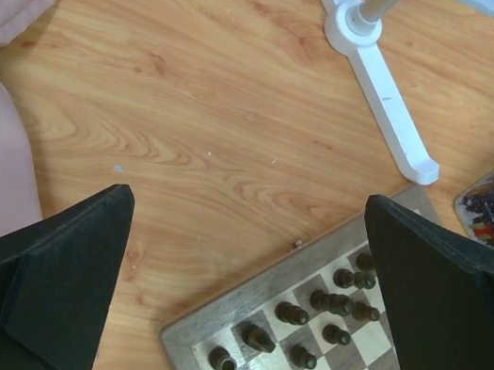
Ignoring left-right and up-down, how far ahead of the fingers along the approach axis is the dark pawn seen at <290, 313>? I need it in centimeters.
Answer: Around 3 cm to go.
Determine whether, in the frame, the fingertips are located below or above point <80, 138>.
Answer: In the frame, the fingertips are below point <80, 138>.
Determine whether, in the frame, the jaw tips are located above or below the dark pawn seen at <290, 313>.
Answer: In the frame, the jaw tips are above the dark pawn seen at <290, 313>.
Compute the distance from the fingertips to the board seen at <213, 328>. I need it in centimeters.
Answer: Approximately 21 cm.
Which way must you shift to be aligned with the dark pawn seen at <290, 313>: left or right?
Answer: Hmm, right.
